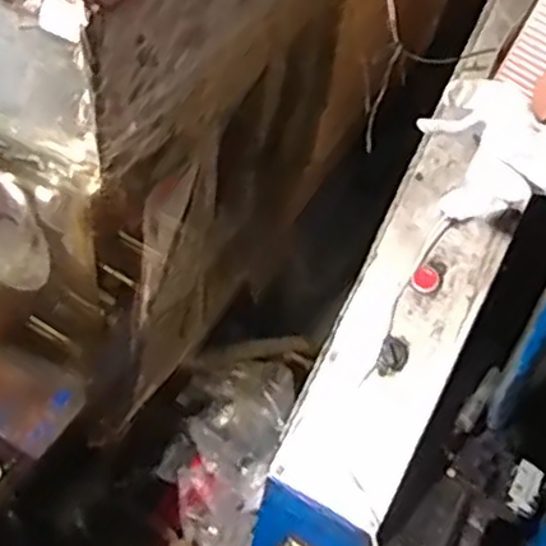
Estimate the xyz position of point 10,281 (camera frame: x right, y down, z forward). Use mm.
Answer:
(-306, 9, 915)

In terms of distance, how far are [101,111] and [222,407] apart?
0.710m

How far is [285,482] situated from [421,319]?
0.232 m

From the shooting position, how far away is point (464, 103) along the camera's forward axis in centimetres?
71.9

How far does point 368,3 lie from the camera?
3.320 feet

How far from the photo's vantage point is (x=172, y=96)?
645mm

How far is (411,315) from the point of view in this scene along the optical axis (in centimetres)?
90.2

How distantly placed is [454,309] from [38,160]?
48.6cm

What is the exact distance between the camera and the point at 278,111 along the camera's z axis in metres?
0.899

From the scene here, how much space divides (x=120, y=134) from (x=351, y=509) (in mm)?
497

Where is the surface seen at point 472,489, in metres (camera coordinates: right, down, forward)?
(0.224, 0.241, 0.968)

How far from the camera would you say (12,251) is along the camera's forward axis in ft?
2.928

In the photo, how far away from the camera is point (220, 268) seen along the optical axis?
1.009 m

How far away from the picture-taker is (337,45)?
102.2 cm

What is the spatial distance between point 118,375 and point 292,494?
0.229 meters

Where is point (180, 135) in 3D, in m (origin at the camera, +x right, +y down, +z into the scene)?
(-0.082, -0.121, 0.686)

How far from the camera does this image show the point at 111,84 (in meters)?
0.562

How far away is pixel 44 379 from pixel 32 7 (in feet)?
1.523

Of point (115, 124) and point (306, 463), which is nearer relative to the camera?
point (115, 124)
